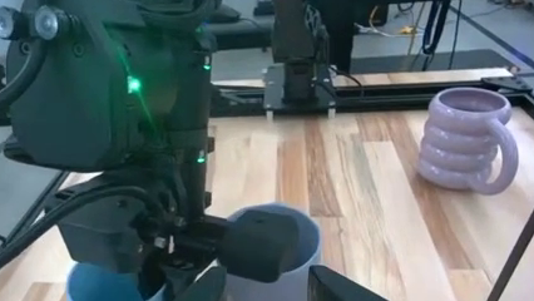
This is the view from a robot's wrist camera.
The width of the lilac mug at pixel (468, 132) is 10.4 cm.
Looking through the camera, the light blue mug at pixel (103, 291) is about 35.5 cm away.
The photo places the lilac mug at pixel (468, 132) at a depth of 45.9 cm.
